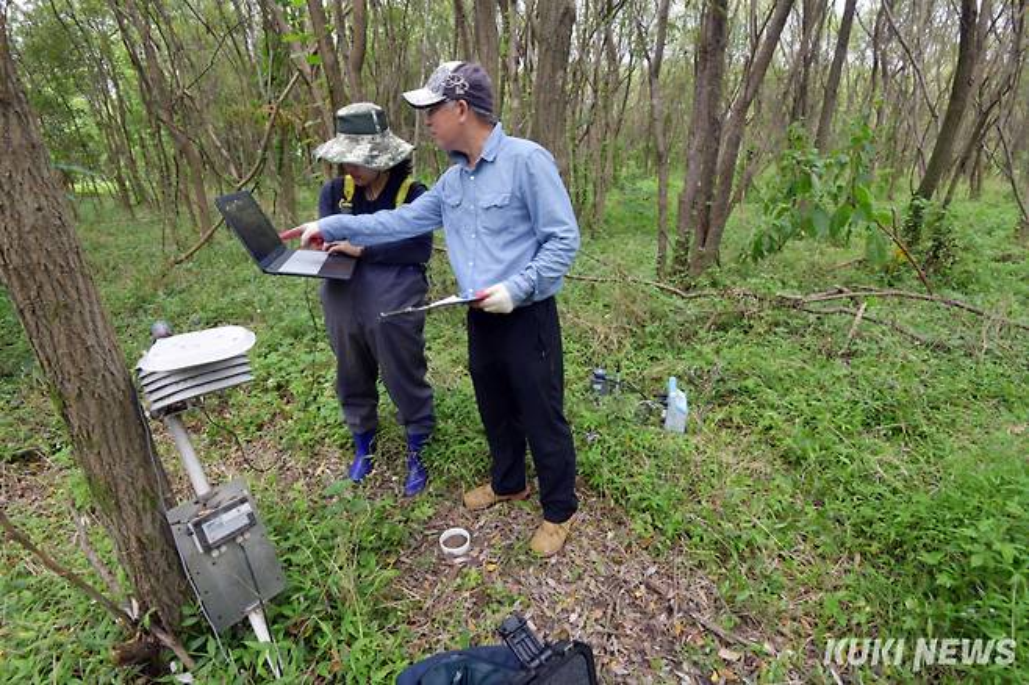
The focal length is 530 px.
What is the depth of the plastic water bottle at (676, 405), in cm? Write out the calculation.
Edges: (676, 377), (669, 431)
Actual span ~ 30.7 cm
Apparent span = sqrt((676 - 669)**2 + (431 - 377)**2) = 54 px
Distance from the camera = focal length * actual span / apparent span = 530 * 30.7 / 54 = 301.3 cm
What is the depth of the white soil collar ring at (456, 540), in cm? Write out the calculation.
Edges: (438, 542), (471, 542)
Actual span ~ 14.7 cm
Apparent span = 471 - 438 = 33 px
Distance from the camera = focal length * actual span / apparent span = 530 * 14.7 / 33 = 236.1 cm
